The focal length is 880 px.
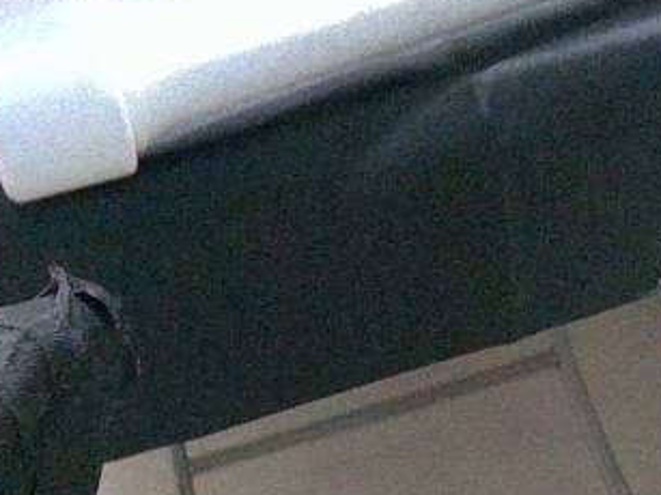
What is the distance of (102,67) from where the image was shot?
0.228m

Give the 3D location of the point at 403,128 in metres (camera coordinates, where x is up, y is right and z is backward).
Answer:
(0.037, 0.022, -0.266)

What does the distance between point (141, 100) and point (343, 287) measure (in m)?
0.090

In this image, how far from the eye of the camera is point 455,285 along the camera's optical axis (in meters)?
0.296

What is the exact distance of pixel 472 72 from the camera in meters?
0.270

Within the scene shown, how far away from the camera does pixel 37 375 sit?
80 mm

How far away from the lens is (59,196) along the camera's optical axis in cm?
25.2

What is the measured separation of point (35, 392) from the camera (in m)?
0.079

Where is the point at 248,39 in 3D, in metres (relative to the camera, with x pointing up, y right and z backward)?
(0.059, -0.023, -0.247)

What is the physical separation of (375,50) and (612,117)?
0.080m

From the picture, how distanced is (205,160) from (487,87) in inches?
3.55

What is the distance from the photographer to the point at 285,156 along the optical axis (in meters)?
0.261

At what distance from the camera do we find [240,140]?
258 mm

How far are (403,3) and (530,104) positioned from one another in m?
0.051

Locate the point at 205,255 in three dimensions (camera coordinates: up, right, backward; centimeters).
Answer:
(-0.2, -3.9, -27.0)

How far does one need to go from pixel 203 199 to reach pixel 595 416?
79.7 centimetres

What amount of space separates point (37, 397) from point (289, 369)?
22.3 centimetres

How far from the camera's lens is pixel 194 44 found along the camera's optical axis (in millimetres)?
243

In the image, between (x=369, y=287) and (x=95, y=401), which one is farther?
(x=369, y=287)

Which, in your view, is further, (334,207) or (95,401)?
(334,207)
